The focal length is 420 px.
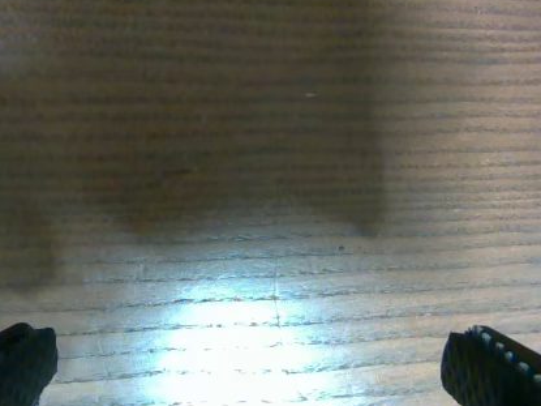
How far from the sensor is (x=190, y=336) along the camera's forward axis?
121mm

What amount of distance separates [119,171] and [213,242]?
31mm

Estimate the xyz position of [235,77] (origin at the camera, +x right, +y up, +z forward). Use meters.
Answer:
(-0.009, 0.032, 0.109)

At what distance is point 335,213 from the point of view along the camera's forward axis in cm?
12.3

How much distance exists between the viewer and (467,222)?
0.134 metres

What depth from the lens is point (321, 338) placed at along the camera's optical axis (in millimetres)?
130

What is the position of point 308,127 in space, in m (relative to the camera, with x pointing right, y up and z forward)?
(0.010, 0.021, 0.116)

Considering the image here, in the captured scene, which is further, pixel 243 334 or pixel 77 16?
pixel 243 334

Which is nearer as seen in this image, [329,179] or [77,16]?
[77,16]

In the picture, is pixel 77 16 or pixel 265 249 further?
pixel 265 249

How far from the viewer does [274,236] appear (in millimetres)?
120

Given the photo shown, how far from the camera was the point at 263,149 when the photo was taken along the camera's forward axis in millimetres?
115

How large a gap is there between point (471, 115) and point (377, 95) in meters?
0.031

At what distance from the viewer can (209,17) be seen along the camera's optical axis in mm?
105

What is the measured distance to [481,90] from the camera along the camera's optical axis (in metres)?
0.126

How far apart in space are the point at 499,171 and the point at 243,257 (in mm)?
83

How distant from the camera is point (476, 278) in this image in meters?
0.139

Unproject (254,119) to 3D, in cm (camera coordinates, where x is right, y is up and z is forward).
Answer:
(-0.4, 2.2, 11.3)

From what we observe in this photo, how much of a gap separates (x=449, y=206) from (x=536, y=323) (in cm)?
5.7

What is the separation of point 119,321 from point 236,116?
0.064 metres

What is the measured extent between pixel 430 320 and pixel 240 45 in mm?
102
